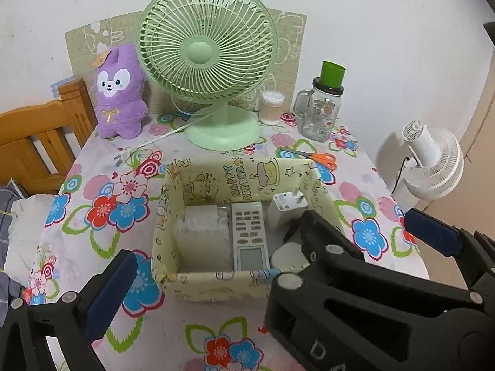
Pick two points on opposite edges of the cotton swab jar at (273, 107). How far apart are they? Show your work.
True size: about 5.8 cm
Edge pixels: (259, 105), (283, 109)
Size in pixels = sqrt((283 - 259)^2 + (109 - 105)^2) = 24 px
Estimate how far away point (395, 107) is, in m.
0.55
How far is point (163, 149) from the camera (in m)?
0.44
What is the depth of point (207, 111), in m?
0.49
